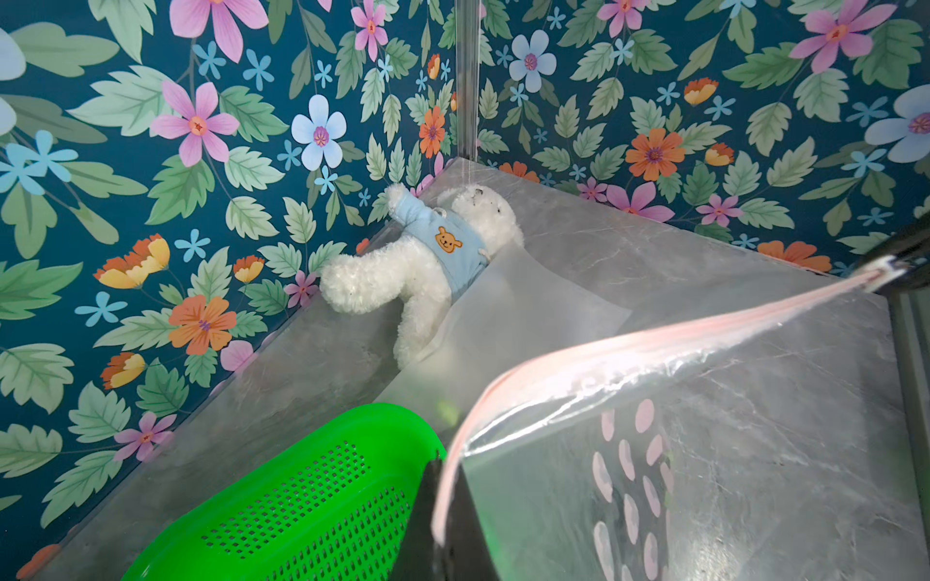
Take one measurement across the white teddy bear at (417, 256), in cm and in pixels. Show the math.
Real size ≈ 23.0 cm
Opposite edges: (365, 312), (483, 186)
Size in the image = √((483 − 365)² + (312 − 186)²) = 173 px
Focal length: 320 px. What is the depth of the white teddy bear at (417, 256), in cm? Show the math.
Depth = focal length × real size ÷ size in the image = 320 × 23.0 ÷ 173 = 42.5 cm
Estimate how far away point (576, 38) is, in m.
0.518
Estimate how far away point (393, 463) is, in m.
0.340
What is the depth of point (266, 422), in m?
0.401
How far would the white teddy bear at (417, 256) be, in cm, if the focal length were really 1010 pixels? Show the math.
Depth = focal length × real size ÷ size in the image = 1010 × 23.0 ÷ 173 = 134.3 cm
